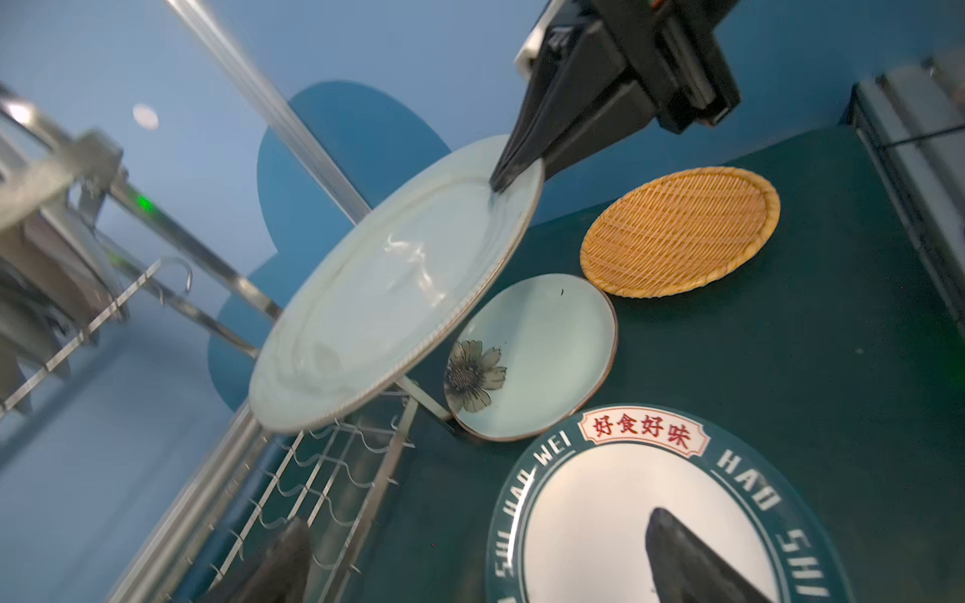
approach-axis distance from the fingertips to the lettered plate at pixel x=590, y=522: 9.4 centimeters
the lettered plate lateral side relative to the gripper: Right
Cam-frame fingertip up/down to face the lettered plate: Down
